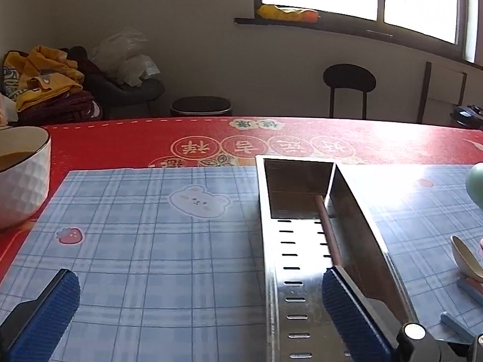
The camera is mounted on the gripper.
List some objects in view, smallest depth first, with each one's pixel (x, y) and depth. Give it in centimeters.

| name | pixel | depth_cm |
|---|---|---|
| yellow cloth | [46, 73] | 79.1 |
| black round stool | [207, 106] | 111.0 |
| black chair | [342, 75] | 112.5 |

